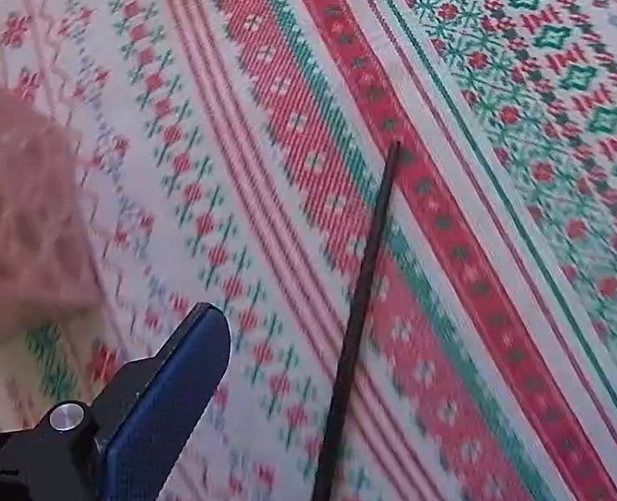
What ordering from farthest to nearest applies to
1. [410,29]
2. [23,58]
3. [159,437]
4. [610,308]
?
1. [23,58]
2. [410,29]
3. [610,308]
4. [159,437]

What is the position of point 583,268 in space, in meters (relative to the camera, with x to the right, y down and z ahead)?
(0.085, 0.008, 0.146)

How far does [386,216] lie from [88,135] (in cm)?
11.4

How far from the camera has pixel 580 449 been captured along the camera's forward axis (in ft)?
0.460

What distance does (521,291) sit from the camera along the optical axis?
0.488 ft

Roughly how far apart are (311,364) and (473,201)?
0.071 meters

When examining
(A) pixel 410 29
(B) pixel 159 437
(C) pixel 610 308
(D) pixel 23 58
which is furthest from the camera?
(D) pixel 23 58

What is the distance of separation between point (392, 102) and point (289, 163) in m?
0.039

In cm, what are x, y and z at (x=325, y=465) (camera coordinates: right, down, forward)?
(0.2, 6.7, 15.2)

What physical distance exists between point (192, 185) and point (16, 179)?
0.197 ft

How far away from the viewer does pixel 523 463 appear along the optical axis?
143mm

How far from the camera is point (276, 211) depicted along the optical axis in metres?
0.163

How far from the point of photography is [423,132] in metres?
0.159

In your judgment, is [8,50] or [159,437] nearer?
[159,437]

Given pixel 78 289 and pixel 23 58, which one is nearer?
pixel 78 289

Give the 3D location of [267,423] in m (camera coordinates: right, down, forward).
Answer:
(-0.015, 0.055, 0.157)

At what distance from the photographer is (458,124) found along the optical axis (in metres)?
0.157

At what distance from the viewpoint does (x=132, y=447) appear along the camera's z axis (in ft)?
0.260

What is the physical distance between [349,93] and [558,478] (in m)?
0.144

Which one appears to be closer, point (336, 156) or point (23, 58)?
point (336, 156)

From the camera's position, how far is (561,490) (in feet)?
0.459

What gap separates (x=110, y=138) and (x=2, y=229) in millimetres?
62

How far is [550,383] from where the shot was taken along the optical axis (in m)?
0.145
